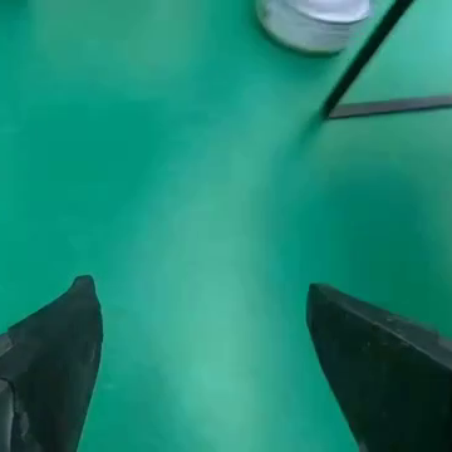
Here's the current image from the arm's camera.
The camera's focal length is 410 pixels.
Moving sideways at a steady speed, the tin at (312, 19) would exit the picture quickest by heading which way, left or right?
right
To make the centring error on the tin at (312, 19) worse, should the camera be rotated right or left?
left
